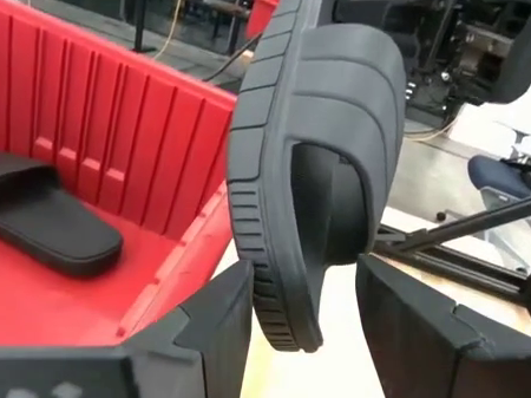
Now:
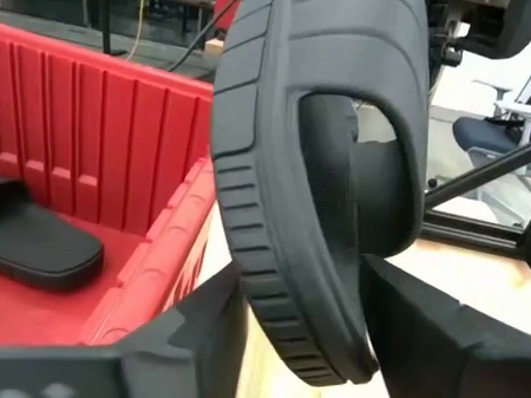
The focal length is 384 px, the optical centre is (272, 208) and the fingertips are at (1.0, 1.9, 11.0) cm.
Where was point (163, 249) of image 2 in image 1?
[197, 254]
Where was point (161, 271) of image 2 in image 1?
[194, 273]
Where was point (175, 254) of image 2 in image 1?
[207, 259]
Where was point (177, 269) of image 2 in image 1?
[209, 273]
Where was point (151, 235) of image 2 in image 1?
[186, 239]
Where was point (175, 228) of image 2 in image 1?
[208, 235]
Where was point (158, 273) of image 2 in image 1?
[192, 275]
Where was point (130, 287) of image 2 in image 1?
[166, 286]
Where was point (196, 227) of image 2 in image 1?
[226, 236]
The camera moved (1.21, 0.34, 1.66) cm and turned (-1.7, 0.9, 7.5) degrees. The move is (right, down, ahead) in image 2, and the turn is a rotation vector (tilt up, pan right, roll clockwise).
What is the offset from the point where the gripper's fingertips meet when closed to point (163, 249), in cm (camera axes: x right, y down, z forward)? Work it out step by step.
Match in image 1: (197, 254)
Lens distortion: small
Without the rotation = (197, 254) rotated by (1.7, -0.9, -7.5) degrees = (197, 252)
Disparity in x = 197 - 163 = 34 px
Pixels from centre = 197 - 272 = -75 px
Depth = (focal length * move right - pixels from centre * move ahead) / disparity = (384 * 1.21 - (-75) * 1.66) / 34 = (464.64 - (-124.5)) / 34 = 589.14 / 34 = 17.3 cm
Right of the camera = (x - centre x) * depth / focal length = (163 - 272) * 17.3 / 384 = -4.9 cm
Down from the camera = (y - centre y) * depth / focal length = (249 - 208) * 17.3 / 384 = 1.8 cm
Offset = (right, down, depth) - fingertips = (-4.9, 1.8, 17.3) - (1.0, 1.9, 11.0) = (-5.9, -0.1, 6.3) cm
Between the fingers? no
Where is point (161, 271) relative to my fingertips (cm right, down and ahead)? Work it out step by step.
Match in image 1: (194, 273)
Lens distortion: small
Without the rotation = (194, 273) rotated by (1.7, -0.9, -7.5) degrees = (197, 272)
Disparity in x = 197 - 161 = 36 px
Pixels from centre = 197 - 272 = -75 px
Depth = (focal length * move right - pixels from centre * move ahead) / disparity = (384 * 1.21 - (-75) * 1.66) / 36 = (464.64 - (-124.5)) / 36 = 589.14 / 36 = 16.4 cm
Right of the camera = (x - centre x) * depth / focal length = (161 - 272) * 16.4 / 384 = -4.7 cm
Down from the camera = (y - centre y) * depth / focal length = (271 - 208) * 16.4 / 384 = 2.7 cm
Offset = (right, down, depth) - fingertips = (-4.7, 2.7, 16.4) - (1.0, 1.9, 11.0) = (-5.7, 0.8, 5.4) cm
Between the fingers? no
